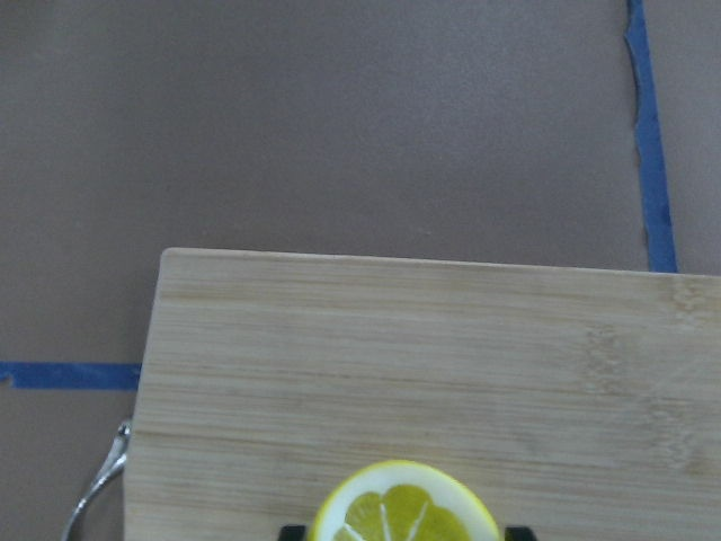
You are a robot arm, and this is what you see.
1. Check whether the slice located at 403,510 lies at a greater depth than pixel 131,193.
No.
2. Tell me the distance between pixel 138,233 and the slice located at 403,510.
148 mm.
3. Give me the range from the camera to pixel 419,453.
170 mm.
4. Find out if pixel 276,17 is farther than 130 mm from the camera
Yes.
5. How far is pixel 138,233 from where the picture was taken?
212 mm.
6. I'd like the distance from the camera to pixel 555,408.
171 mm.
